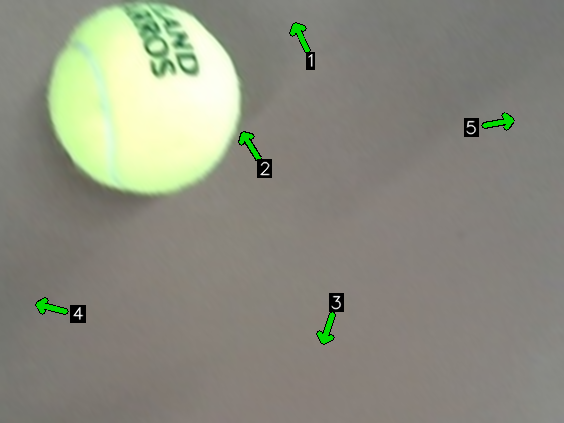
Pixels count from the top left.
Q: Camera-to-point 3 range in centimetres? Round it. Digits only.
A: 34
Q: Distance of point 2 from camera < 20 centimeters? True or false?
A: false
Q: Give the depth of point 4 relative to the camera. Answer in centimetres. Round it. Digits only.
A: 30
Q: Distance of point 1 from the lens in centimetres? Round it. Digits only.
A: 30
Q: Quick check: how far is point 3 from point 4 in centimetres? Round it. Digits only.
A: 14
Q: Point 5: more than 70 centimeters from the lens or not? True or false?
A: false
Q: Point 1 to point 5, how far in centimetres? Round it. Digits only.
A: 12
